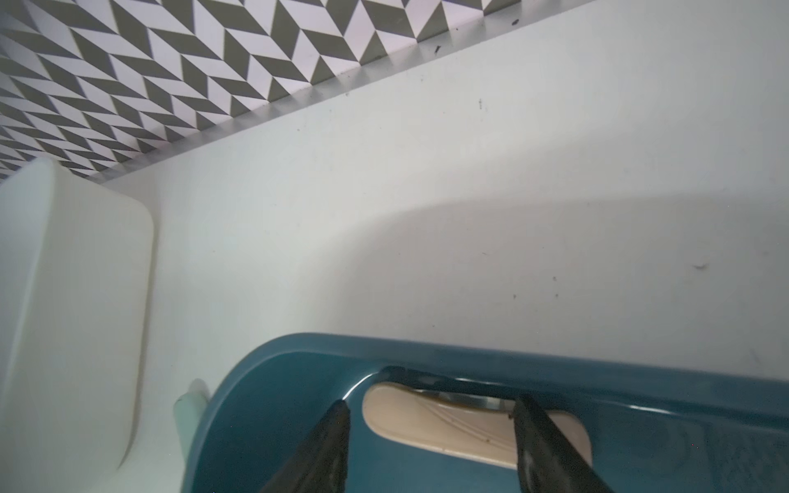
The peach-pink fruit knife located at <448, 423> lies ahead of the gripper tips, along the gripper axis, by 6 mm.
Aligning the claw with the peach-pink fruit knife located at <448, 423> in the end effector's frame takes 12 mm to the right and 14 mm down.
